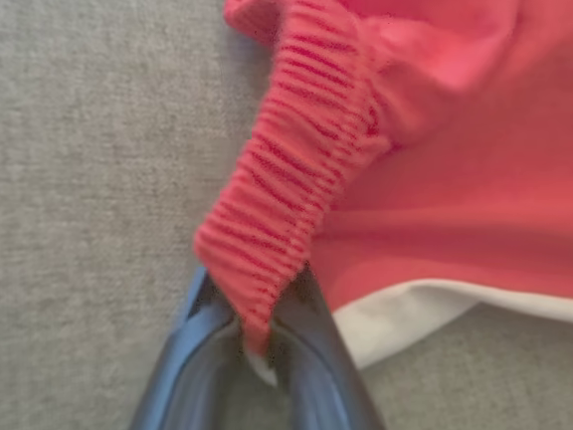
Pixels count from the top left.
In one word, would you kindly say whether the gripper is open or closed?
Closed
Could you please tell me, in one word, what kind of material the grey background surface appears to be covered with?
Fabric
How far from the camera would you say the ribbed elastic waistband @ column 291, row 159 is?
About 87 millimeters
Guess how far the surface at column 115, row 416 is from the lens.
About 79 millimeters
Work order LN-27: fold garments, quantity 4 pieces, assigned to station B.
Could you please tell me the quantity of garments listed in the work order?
The work order lists a quantity of 4 pieces.
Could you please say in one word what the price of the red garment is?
Unknown
